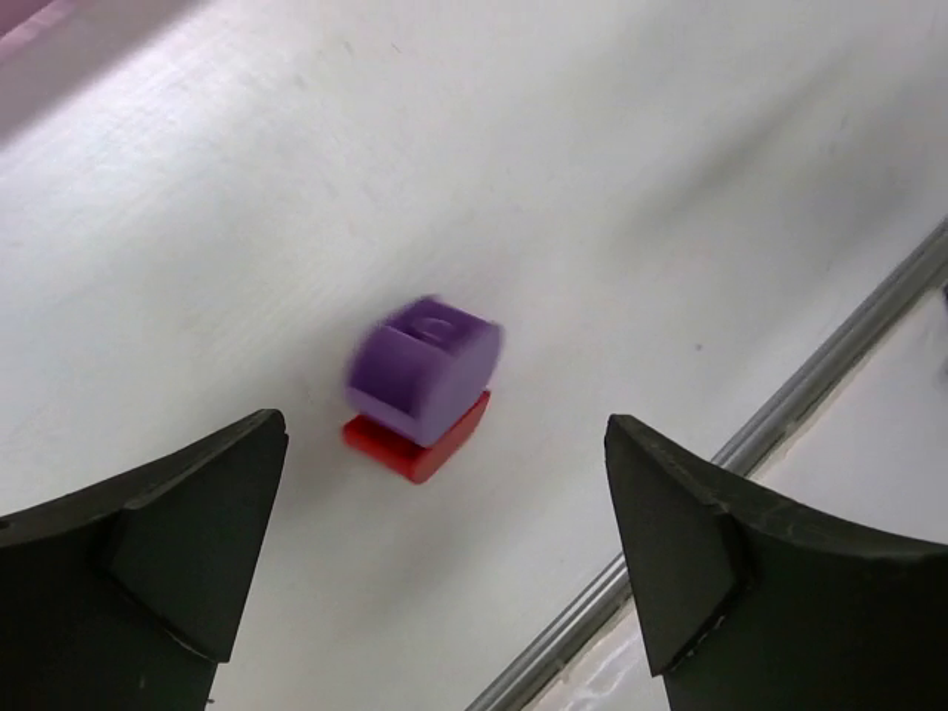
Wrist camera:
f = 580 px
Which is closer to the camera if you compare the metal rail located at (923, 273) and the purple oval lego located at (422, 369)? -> the purple oval lego
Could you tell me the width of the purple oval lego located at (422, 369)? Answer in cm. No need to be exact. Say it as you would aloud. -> five centimetres
